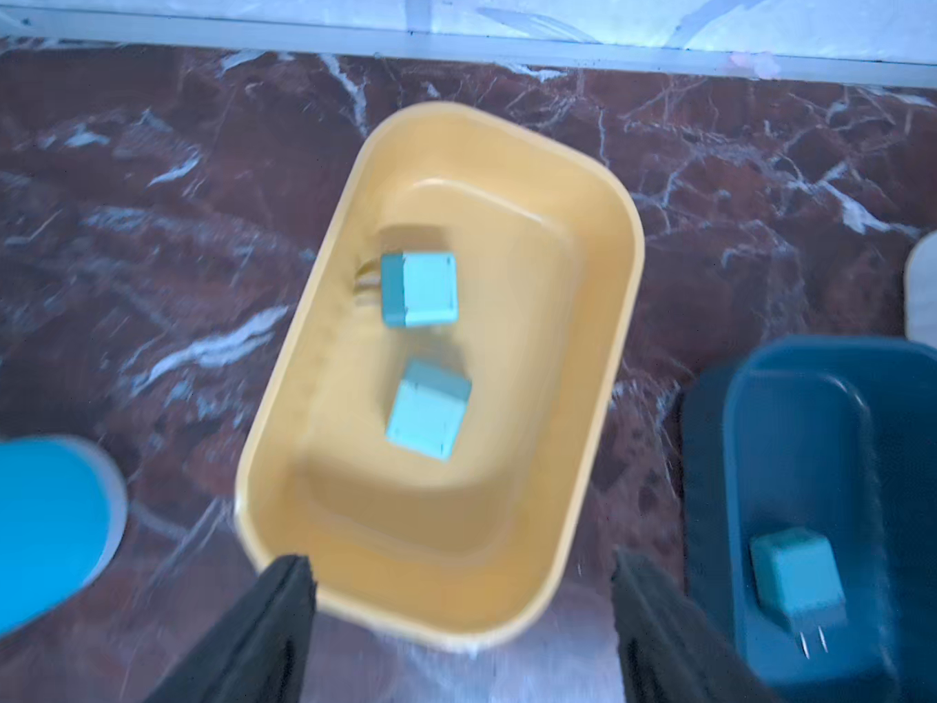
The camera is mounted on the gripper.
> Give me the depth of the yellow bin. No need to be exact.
Around 27 centimetres
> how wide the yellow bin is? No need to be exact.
Around 16 centimetres
